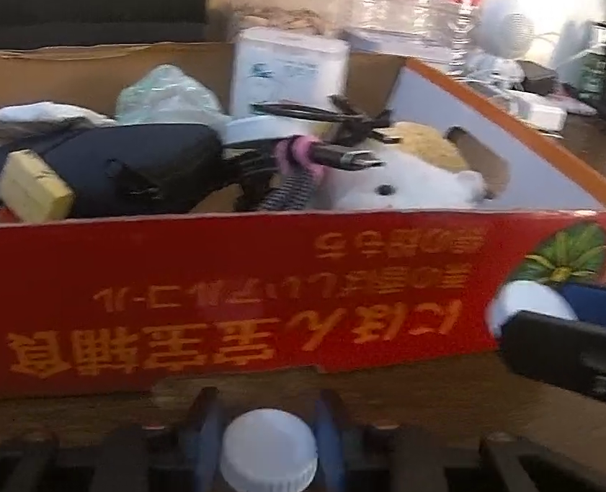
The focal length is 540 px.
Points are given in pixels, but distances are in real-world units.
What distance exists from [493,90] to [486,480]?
52.8cm

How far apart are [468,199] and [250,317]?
0.101 metres

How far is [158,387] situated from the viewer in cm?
17.6

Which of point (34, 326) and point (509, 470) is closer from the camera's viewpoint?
point (509, 470)

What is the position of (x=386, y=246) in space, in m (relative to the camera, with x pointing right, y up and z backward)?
(0.026, 0.000, -0.164)

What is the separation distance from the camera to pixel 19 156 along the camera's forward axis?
0.637 ft

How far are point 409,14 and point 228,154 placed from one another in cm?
43.0

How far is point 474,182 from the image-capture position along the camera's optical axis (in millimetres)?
214

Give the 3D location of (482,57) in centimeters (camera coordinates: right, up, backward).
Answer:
(22.7, 23.8, -62.3)

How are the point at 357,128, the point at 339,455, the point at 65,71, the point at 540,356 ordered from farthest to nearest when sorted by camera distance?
the point at 65,71 > the point at 357,128 > the point at 540,356 > the point at 339,455

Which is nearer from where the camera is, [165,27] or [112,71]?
[112,71]

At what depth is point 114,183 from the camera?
191 millimetres

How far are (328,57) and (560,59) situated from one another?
56.7cm

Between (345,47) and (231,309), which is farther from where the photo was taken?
(345,47)

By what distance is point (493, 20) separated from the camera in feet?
1.909

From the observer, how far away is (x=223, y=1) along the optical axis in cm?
46.1

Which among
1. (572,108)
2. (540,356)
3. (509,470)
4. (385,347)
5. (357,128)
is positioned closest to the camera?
(509,470)

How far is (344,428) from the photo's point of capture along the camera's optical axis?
0.360 feet

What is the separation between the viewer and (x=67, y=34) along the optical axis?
417 millimetres

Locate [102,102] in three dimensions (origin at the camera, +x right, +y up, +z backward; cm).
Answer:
(-13.1, 9.6, -32.9)

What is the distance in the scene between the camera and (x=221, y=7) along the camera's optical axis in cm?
46.5
